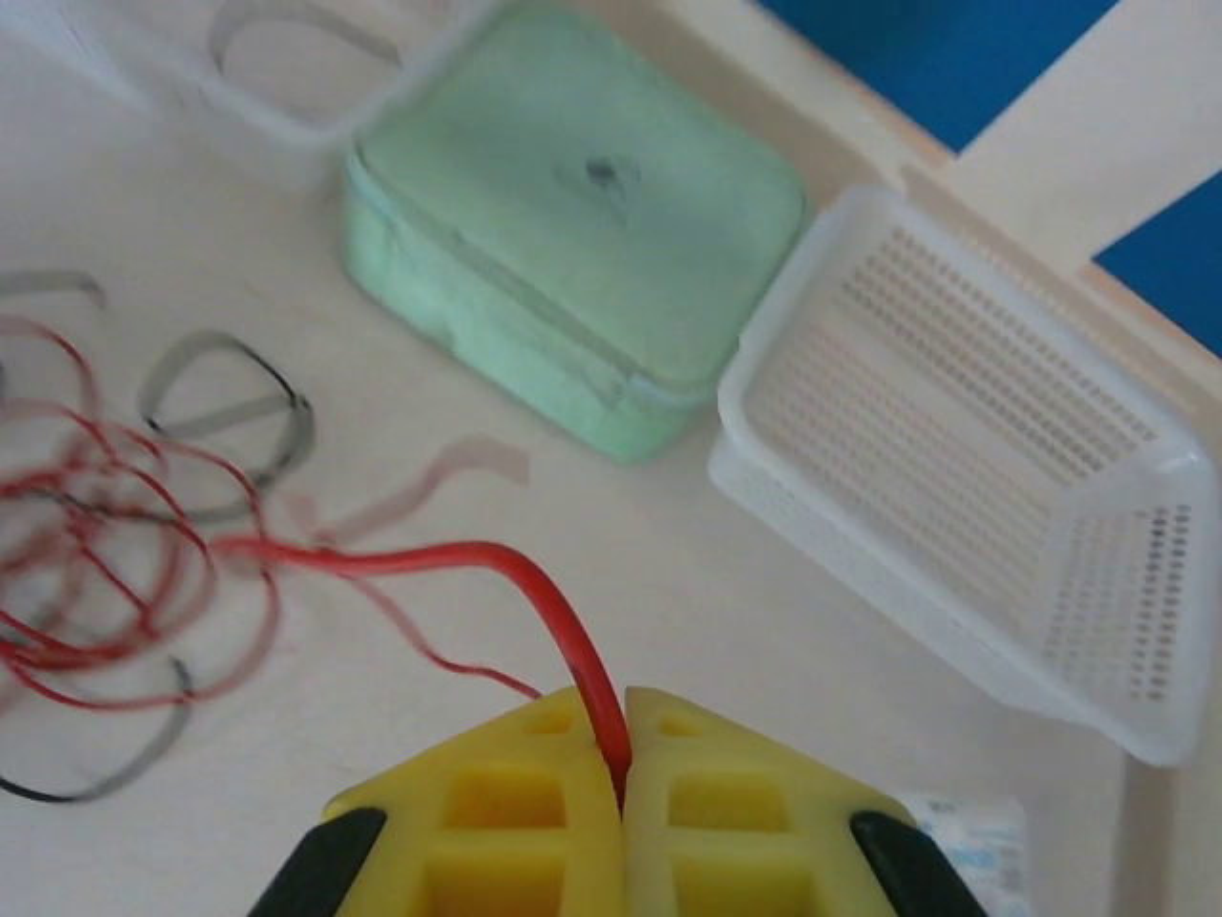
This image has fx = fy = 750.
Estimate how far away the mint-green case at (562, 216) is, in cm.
42.8
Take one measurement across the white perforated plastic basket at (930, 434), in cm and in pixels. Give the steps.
Real size ≈ 35.6 cm
Edge pixels: (764, 306), (1211, 648)
Apparent size = sqrt((1211 - 764)^2 + (648 - 306)^2) = 563 px
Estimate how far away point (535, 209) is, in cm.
42.8
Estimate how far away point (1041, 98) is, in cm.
48.1
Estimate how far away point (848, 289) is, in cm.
57.7
